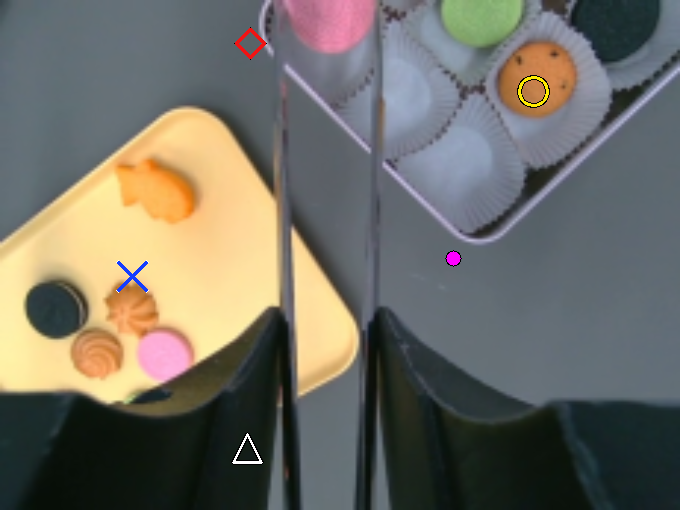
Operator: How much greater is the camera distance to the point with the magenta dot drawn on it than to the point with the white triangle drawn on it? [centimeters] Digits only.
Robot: 21.2
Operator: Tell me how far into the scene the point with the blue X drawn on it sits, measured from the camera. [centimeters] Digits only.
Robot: 32.1
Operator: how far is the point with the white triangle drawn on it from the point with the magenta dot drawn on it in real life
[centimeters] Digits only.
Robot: 23.6
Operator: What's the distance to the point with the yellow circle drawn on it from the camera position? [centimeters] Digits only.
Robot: 24.6
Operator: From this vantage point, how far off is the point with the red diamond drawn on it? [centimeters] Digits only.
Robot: 27.5
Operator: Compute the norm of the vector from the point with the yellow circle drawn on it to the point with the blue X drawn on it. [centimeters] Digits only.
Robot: 30.8
